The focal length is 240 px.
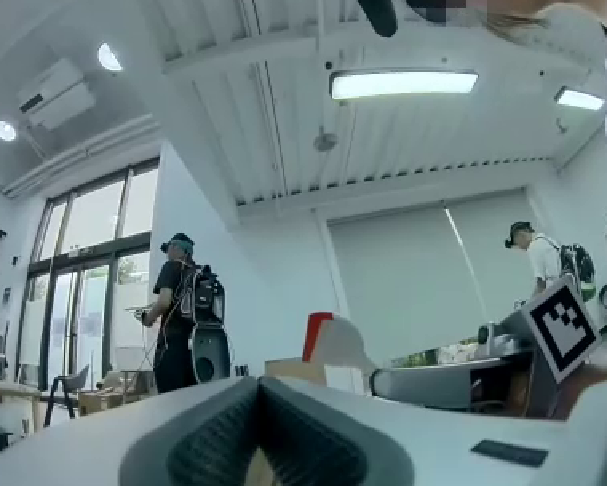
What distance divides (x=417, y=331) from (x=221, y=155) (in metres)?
2.906

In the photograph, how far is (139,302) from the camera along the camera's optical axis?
9.481 feet

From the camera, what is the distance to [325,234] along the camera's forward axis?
2.960 metres

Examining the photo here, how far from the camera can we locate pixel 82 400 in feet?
4.710

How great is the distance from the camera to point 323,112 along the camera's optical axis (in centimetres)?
203.9

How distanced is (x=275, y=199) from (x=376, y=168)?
1.317 metres

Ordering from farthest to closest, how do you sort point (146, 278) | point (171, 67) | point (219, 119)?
point (146, 278) → point (219, 119) → point (171, 67)

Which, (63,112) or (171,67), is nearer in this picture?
(171,67)

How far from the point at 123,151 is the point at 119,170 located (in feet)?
1.855

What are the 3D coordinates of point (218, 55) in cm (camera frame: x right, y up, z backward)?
(-48.0, 118.6, -122.3)

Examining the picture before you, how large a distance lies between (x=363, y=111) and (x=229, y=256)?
2.154 metres

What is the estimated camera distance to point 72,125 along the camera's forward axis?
3226 mm

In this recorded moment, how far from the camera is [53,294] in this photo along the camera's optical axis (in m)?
2.861

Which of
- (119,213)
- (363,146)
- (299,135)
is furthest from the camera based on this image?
(119,213)

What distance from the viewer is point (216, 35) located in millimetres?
1218

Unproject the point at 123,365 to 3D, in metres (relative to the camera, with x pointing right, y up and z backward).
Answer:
(-1.721, -1.221, -1.776)

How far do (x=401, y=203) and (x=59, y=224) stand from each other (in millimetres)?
6379

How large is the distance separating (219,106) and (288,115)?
59.7 centimetres

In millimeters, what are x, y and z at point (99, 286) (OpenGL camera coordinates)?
(-3251, -706, -2979)

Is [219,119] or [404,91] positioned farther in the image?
[219,119]

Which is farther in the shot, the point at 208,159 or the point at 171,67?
the point at 208,159

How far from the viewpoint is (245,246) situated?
2.887 m

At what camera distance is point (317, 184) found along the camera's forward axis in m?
3.002
